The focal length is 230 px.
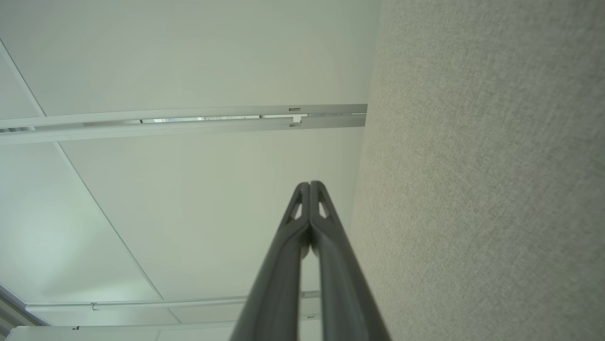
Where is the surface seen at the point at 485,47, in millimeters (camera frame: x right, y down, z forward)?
(119, -81, 150)

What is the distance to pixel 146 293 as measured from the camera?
46.33 inches

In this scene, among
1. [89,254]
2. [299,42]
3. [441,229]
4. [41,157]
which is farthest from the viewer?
[89,254]

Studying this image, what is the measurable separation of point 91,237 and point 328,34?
1.183 metres

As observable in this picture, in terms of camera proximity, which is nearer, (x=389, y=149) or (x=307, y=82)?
(x=389, y=149)

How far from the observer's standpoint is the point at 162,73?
62.0 centimetres

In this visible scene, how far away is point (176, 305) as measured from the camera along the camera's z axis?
1.255 meters

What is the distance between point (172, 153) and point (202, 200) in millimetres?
203

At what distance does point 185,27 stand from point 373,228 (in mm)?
628

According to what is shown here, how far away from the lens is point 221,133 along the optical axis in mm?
722

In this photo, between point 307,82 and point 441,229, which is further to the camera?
point 307,82

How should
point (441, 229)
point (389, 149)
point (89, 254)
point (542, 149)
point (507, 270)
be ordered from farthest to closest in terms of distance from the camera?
point (89, 254) → point (389, 149) → point (441, 229) → point (507, 270) → point (542, 149)

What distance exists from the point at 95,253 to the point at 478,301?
135.7cm

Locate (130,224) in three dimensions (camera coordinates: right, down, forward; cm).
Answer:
(-68.5, 21.4, 90.9)

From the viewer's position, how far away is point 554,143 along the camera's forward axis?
0.371 feet

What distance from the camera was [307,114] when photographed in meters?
0.712

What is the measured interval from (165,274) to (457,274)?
128.1 cm

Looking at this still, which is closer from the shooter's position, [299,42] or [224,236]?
[299,42]

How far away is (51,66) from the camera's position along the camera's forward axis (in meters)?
0.588

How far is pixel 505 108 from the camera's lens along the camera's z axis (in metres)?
0.139

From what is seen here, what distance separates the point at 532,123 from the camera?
123mm

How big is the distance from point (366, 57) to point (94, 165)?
92.5cm

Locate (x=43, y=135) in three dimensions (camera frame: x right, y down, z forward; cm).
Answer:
(-77.4, -10.4, 65.7)
